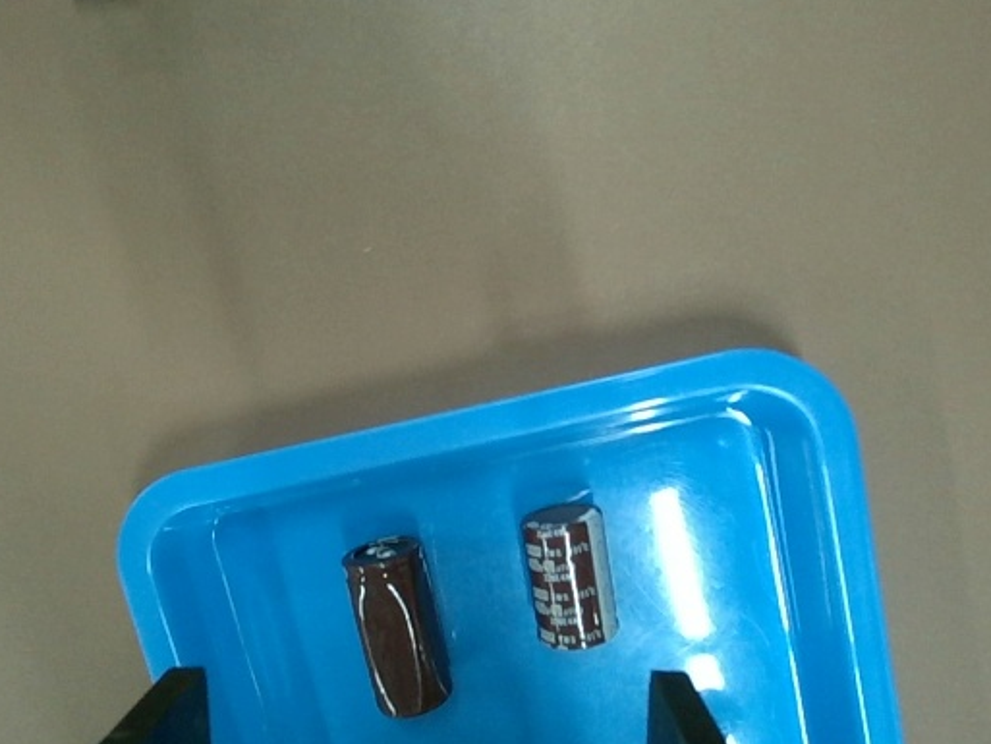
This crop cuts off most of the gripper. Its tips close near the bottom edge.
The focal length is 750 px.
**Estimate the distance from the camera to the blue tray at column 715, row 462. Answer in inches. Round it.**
Around 11 inches.

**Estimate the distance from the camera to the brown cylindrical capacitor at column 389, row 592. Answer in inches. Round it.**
Around 11 inches.

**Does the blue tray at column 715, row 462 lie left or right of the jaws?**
Right.

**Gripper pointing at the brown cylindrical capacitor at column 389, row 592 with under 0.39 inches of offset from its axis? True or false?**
False.

